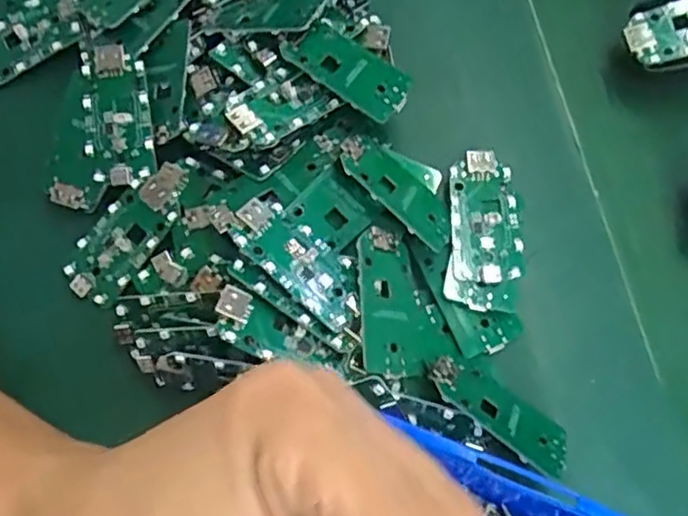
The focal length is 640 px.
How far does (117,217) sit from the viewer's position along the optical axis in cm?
29.7

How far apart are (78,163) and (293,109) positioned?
0.345 ft

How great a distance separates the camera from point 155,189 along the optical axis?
29.2 cm

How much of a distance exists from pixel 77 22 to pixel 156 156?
0.284 ft

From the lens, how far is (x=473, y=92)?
0.320 meters

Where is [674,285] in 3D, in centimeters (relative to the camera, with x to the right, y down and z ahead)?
(15.4, 1.3, 29.7)

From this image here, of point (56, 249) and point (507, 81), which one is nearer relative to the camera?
point (56, 249)

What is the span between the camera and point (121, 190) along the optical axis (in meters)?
0.294

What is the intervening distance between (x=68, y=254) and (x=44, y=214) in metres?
0.024

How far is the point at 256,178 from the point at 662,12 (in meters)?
0.215

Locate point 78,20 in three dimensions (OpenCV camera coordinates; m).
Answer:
(-0.133, -0.119, 0.319)

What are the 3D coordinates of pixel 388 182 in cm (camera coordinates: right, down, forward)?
(2.0, -3.4, 28.1)

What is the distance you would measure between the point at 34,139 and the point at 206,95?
3.49 inches

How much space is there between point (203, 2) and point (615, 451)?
0.287 m

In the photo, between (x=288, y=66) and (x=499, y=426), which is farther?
(x=288, y=66)

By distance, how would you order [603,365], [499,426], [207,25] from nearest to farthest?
[499,426] < [603,365] < [207,25]

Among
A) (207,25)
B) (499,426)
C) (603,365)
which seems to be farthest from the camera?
(207,25)

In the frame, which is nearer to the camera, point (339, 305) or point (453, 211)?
point (339, 305)

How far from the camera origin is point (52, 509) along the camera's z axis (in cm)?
15.3

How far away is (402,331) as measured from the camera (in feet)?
0.868

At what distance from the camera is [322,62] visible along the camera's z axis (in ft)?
0.955

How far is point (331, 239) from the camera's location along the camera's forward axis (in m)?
0.274

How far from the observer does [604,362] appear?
0.934ft
